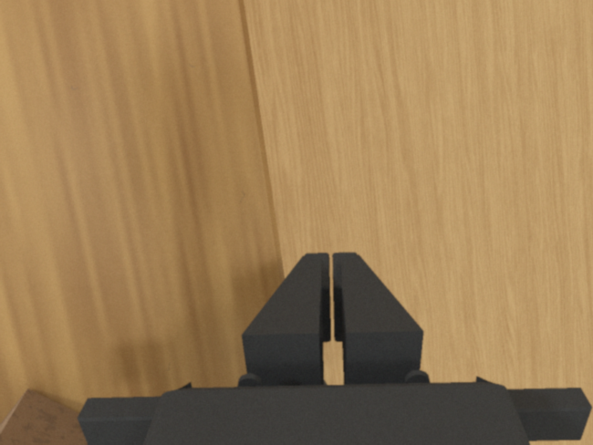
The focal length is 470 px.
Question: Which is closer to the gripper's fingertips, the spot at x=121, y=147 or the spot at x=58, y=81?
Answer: the spot at x=121, y=147

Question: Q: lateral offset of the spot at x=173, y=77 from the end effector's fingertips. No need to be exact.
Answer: left: 5 cm

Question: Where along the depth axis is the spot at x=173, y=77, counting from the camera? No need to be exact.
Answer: 14 cm

